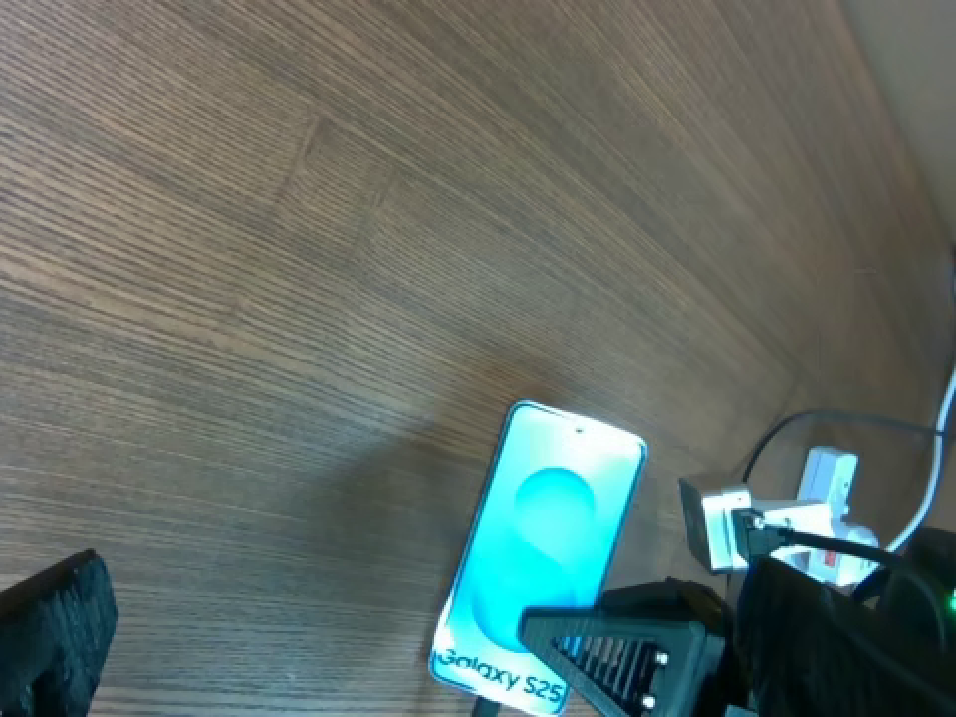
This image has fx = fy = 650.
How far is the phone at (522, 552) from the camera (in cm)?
33.7
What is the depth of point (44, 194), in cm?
19.3
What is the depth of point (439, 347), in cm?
29.3
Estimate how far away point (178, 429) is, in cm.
23.0
